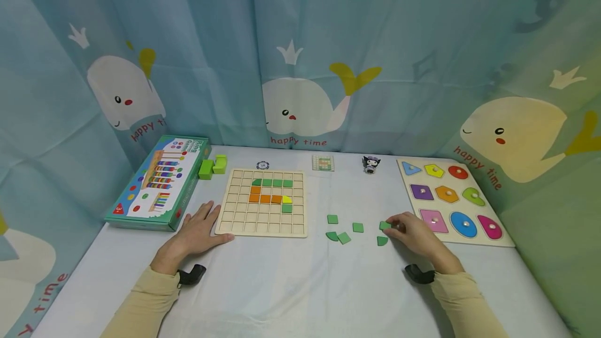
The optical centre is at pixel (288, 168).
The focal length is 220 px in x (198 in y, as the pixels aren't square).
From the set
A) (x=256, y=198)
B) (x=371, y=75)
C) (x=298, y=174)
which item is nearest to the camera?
(x=371, y=75)

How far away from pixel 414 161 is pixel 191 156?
0.700 m

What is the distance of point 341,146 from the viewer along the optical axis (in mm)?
725

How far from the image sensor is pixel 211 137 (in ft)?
2.299

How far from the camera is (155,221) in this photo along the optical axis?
499 millimetres

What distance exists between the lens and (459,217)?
595mm

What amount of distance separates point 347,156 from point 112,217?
0.660 metres

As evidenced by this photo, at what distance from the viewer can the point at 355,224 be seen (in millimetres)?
569

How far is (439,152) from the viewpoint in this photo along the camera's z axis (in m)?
0.779

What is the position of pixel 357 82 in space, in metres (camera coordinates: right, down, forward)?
(0.165, -0.230, 0.536)

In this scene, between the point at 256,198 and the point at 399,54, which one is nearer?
the point at 399,54

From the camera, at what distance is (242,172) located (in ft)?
2.180

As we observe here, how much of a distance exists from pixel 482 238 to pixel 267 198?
1.812ft

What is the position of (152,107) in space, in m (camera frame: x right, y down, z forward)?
(-0.437, -0.219, 0.713)

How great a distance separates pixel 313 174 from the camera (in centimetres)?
67.6

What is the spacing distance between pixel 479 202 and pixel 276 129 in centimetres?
62.1

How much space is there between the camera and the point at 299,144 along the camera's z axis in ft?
2.372

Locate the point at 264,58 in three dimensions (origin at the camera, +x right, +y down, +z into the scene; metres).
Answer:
(-0.052, -0.260, 0.472)

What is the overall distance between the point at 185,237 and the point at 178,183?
185mm

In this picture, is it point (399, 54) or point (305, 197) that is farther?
point (305, 197)

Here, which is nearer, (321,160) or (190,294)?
(190,294)

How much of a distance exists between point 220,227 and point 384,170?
516mm

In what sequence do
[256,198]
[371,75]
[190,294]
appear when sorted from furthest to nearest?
[256,198]
[371,75]
[190,294]
